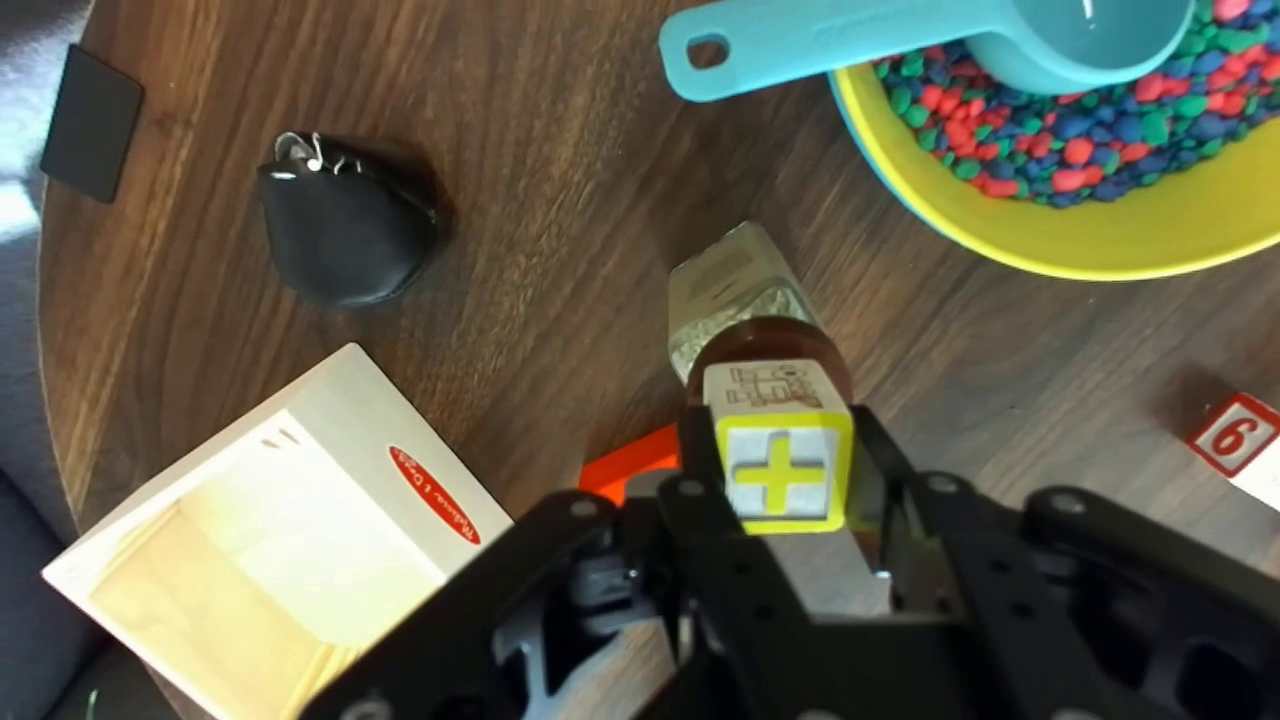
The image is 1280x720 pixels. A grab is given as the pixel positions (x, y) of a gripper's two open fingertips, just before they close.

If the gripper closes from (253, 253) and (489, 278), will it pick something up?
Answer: Yes

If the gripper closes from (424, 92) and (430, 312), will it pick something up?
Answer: No

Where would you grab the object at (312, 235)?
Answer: [[286, 100], [431, 303]]

